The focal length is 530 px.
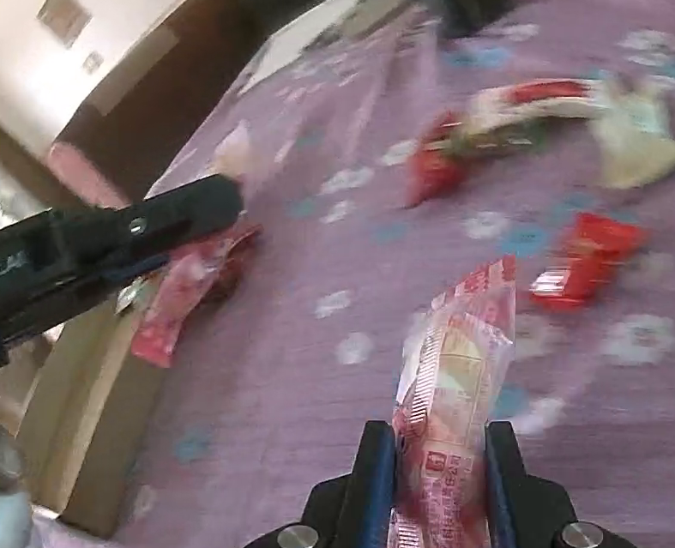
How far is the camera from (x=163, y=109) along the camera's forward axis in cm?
161.3

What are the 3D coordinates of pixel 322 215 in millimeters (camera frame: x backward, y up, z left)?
(-342, 38, 10)

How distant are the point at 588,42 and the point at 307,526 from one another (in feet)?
1.006

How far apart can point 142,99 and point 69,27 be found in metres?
1.317

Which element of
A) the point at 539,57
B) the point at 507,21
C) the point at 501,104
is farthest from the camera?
the point at 507,21

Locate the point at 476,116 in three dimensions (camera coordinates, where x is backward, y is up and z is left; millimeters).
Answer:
(-260, 83, -70)

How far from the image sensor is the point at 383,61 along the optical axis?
44.0cm

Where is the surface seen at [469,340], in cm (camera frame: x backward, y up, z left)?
(-11.4, -1.5, -2.9)

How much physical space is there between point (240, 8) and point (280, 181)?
71.04 inches

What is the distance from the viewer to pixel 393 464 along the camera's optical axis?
106mm

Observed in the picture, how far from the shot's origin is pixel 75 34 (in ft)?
7.691

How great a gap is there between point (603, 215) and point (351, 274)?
13.5 centimetres

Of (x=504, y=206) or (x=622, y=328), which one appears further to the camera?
(x=504, y=206)

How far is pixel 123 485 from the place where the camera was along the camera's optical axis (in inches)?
12.07

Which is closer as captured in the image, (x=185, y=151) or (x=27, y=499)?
(x=27, y=499)

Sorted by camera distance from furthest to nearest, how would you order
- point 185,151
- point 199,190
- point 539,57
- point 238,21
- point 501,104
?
point 238,21
point 185,151
point 539,57
point 501,104
point 199,190

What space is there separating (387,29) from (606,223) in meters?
0.426

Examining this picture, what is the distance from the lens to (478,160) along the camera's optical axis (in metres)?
0.270

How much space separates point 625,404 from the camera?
0.142 m

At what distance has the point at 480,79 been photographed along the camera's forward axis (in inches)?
12.69

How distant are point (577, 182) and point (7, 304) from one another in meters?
0.221

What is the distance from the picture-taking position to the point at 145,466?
12.01 inches

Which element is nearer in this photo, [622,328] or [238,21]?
[622,328]
